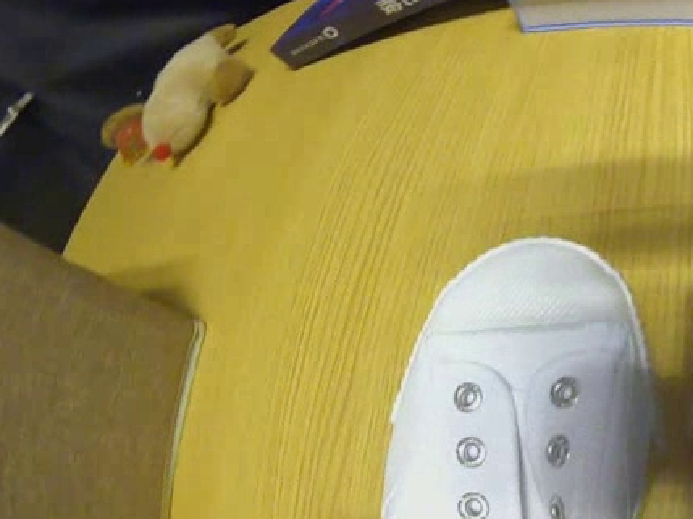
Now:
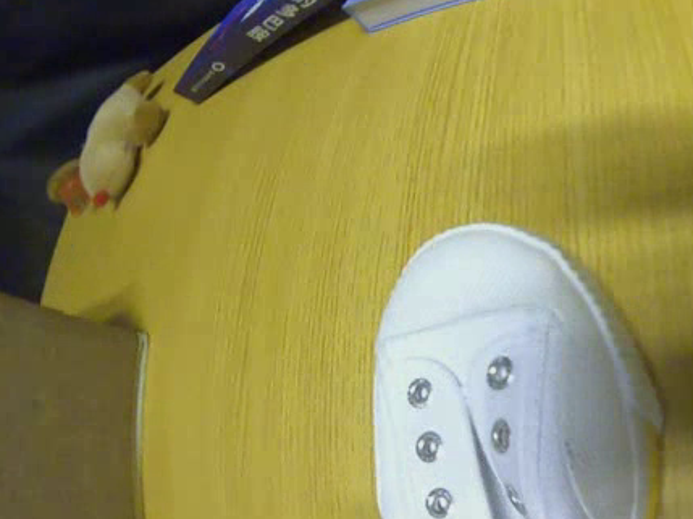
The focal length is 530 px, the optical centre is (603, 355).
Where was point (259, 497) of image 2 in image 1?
out of view
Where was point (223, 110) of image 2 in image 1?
[326, 82]
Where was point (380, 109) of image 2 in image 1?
[548, 121]
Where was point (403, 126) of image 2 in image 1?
[581, 148]
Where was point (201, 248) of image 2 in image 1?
[286, 233]
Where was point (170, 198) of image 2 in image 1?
[247, 166]
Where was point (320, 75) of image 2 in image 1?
[461, 66]
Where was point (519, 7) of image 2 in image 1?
out of view
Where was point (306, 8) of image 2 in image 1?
out of view
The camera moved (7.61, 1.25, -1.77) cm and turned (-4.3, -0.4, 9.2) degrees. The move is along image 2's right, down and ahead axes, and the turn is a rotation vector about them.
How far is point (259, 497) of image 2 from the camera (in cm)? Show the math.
Same point in image 1: out of view, so can't triangulate
Depth ≈ 21.6 cm
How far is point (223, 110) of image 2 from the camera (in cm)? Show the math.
Same point in image 1: (326, 82)
Lens distortion: too large to triangulate
Depth ≈ 32.1 cm
